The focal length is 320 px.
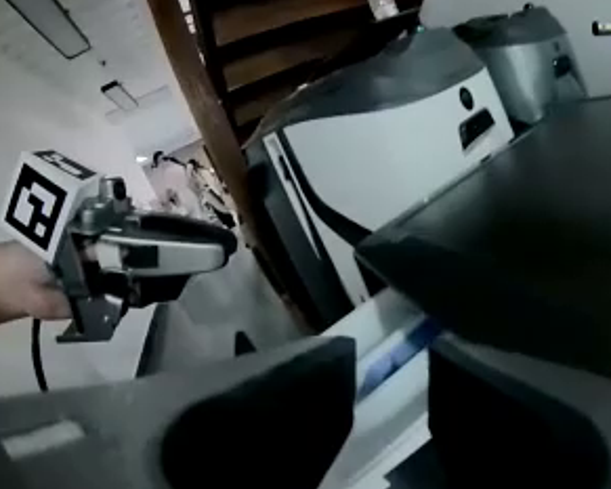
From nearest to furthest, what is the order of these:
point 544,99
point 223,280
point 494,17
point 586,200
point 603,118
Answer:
1. point 586,200
2. point 603,118
3. point 544,99
4. point 494,17
5. point 223,280

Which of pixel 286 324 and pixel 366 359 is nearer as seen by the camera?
pixel 366 359

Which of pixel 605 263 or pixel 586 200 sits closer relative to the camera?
pixel 605 263

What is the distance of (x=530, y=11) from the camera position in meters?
0.723

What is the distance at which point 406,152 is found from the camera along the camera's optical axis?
20.39 inches

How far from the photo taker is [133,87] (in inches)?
161.46

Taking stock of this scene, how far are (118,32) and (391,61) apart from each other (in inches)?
128.30

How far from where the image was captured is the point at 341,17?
1.423 metres

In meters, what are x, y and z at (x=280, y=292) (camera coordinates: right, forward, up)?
(-0.177, 2.278, -0.335)

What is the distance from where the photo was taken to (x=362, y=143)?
535 millimetres

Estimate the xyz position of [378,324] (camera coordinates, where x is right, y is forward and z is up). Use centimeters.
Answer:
(7.0, 31.0, -8.1)

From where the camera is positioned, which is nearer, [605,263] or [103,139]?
[605,263]

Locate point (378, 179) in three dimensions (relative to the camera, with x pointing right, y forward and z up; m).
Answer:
(0.131, 0.555, 0.117)

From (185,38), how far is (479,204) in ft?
5.430

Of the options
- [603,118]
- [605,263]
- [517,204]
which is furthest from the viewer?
[603,118]

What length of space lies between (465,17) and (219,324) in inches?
106.62

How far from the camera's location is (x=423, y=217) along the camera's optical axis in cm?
34.6

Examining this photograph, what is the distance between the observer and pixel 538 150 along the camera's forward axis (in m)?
0.335

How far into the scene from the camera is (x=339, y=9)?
4.249 ft

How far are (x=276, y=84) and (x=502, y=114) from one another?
1414mm

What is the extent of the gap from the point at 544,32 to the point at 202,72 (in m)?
1.534

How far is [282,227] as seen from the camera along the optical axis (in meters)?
0.980

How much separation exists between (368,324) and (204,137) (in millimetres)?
1475
